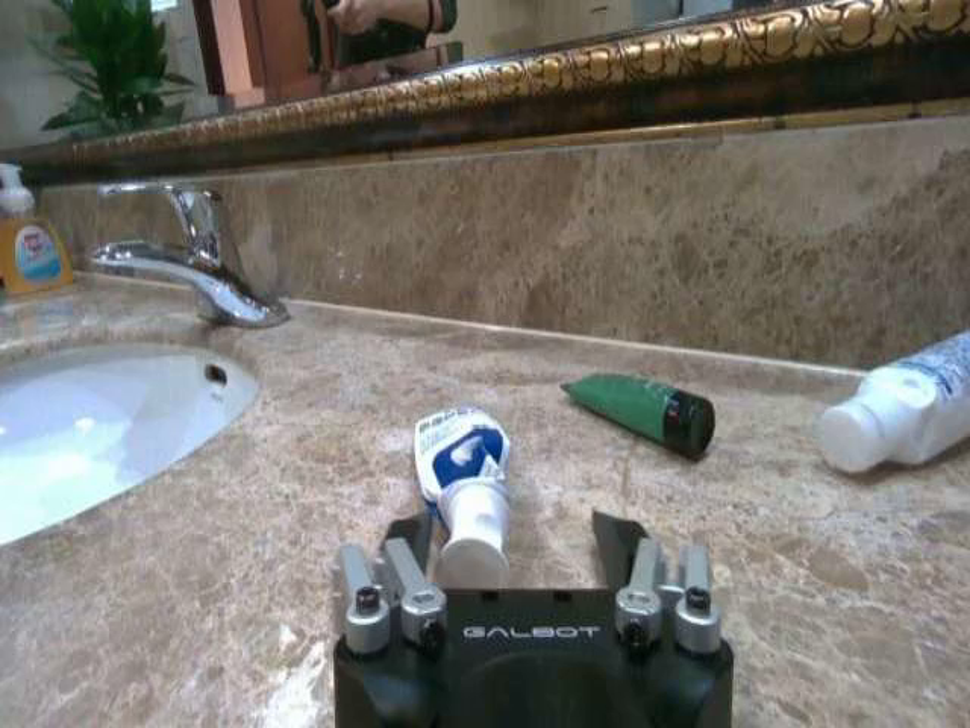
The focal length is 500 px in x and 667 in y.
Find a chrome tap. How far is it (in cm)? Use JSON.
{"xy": [205, 266], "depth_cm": 54.6}
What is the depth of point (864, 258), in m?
0.320
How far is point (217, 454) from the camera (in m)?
0.323
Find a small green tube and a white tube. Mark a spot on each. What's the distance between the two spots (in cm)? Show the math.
Small green tube: pixel (638, 411), depth ≈ 29.3 cm
White tube: pixel (907, 414), depth ≈ 23.7 cm
Difference in the image plane ≈ 11.3 cm
Depth difference = 29.3 - 23.7 = 5.6 cm
Distance = √(difference in the image plane² + depth difference²) = √(11.3² + 5.6²) = 12.6 cm
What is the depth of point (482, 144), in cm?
45.6
